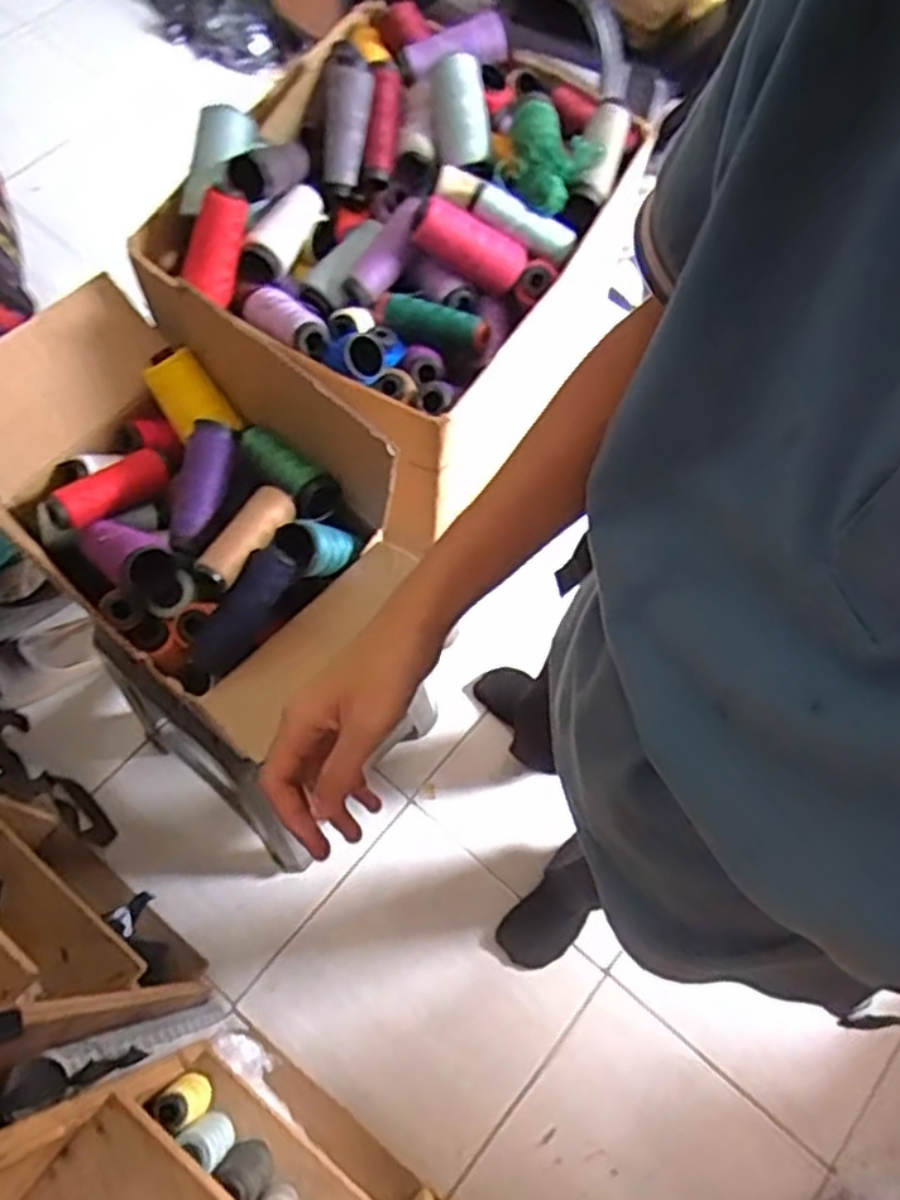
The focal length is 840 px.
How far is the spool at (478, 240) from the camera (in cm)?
82.0
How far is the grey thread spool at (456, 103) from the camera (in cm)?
86.9
